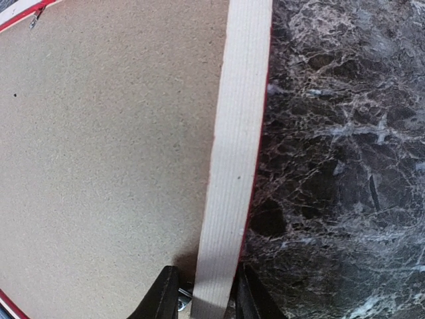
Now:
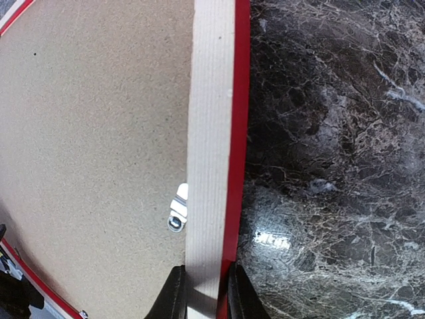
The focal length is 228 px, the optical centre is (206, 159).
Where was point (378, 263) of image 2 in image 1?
[385, 205]
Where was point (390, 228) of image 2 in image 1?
[385, 141]
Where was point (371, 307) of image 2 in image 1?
[393, 284]
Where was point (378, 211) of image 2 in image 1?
[359, 116]
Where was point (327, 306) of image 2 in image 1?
[324, 294]
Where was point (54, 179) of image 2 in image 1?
out of view
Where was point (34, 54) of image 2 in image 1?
out of view
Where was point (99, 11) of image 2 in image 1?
out of view
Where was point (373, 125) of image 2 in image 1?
[308, 6]
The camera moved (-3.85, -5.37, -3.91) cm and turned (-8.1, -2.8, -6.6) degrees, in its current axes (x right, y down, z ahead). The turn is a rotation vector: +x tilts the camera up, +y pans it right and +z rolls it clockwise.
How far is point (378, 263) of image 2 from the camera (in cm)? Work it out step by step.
Same point in image 1: (385, 205)
Lens distortion: too large to triangulate
Estimated depth ≈ 11.6 cm
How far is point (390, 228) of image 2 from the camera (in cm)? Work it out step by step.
Same point in image 1: (385, 141)
Lens distortion: too large to triangulate
Estimated depth ≈ 11.0 cm
